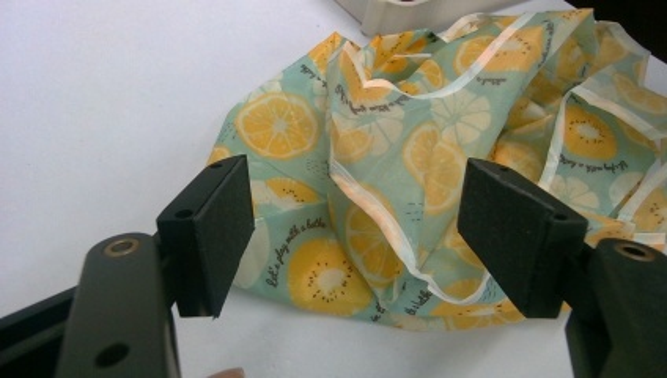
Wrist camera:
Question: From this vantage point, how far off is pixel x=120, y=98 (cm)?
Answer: 23.2 cm

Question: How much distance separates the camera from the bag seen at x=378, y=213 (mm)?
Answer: 151 mm

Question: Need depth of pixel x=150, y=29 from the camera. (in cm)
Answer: 27.4 cm

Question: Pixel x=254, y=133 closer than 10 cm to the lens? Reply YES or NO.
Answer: NO

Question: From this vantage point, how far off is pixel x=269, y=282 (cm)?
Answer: 16.6 cm

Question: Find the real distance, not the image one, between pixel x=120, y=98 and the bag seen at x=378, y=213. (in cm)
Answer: 19.8 cm

